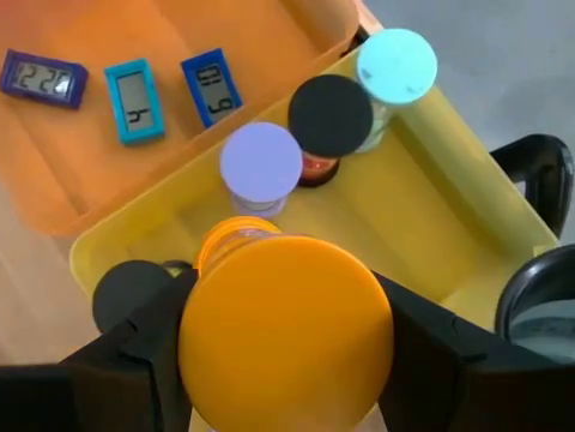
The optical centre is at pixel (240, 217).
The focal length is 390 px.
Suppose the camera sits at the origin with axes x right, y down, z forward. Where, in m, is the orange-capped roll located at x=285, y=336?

(0.008, 0.023, 0.074)

